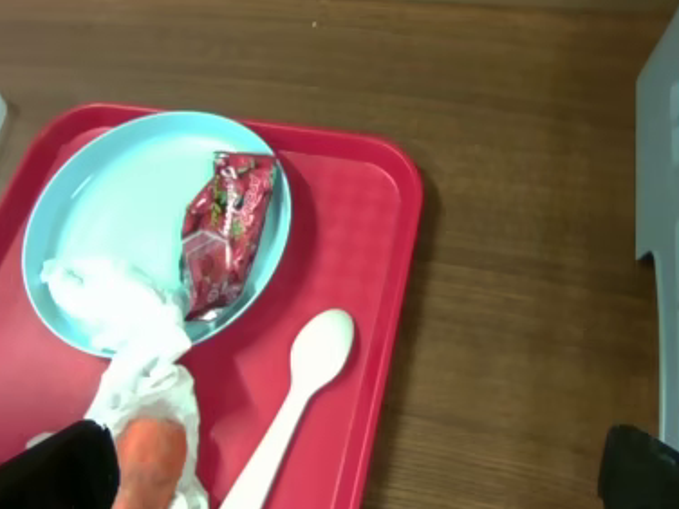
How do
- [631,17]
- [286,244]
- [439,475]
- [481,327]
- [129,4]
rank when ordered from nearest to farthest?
1. [439,475]
2. [481,327]
3. [286,244]
4. [631,17]
5. [129,4]

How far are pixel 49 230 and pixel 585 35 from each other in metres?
0.42

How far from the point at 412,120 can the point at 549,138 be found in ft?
0.32

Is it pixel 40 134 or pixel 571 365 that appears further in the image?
pixel 40 134

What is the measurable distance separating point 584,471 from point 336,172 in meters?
0.24

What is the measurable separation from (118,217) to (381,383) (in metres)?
0.22

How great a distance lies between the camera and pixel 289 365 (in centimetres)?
35.7

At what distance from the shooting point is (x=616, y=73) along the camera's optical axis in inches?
16.67

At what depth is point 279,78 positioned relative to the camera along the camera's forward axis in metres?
0.46

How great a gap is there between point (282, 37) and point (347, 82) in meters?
0.08

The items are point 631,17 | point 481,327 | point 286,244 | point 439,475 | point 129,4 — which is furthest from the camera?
point 129,4

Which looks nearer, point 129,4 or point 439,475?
point 439,475

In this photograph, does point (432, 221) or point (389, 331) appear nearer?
point (389, 331)

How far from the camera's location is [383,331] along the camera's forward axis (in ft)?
1.14

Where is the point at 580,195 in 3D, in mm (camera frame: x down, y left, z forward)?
(-39, -161, 385)

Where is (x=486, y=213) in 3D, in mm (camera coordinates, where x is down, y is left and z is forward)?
(-27, -98, 388)

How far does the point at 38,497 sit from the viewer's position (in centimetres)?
7.5

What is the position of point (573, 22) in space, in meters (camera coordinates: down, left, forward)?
(-0.182, -0.184, 0.448)

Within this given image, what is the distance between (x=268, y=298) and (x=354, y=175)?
0.10 metres

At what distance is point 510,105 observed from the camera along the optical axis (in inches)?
16.63

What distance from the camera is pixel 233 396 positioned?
0.35 metres

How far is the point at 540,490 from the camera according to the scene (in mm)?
315

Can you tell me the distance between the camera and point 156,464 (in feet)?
1.02
